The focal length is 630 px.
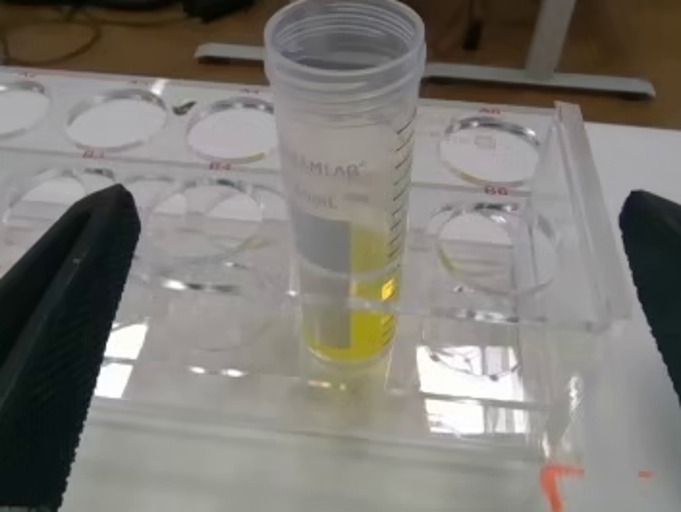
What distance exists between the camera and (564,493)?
0.183 m

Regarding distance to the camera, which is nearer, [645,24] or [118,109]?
[118,109]

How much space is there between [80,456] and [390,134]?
138mm

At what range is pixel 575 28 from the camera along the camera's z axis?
1.828 meters

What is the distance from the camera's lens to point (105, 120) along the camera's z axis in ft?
0.622

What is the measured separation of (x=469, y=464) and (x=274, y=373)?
0.218ft

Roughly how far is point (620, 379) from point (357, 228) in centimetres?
12.1

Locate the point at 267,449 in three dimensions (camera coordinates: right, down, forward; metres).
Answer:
(-0.022, 0.058, 0.191)

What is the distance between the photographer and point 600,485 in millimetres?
185

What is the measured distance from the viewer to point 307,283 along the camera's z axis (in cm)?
15.3

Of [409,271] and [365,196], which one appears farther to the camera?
[409,271]

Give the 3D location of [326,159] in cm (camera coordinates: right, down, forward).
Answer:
(-0.3, -1.9, 12.5)

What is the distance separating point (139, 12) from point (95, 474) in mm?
1907

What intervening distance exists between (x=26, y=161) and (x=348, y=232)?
0.100 m

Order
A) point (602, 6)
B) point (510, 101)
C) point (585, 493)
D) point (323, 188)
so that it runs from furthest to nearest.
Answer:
point (602, 6), point (510, 101), point (585, 493), point (323, 188)

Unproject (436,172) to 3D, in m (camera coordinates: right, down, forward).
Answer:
(0.027, -0.024, 0.177)

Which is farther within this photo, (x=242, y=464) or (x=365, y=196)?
(x=242, y=464)

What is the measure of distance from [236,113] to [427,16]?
1836mm

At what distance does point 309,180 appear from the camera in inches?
5.16

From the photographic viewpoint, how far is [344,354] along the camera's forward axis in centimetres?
17.5

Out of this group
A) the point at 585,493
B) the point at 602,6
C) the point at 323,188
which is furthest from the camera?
the point at 602,6

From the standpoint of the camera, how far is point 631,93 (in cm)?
158.5

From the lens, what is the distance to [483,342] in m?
0.211
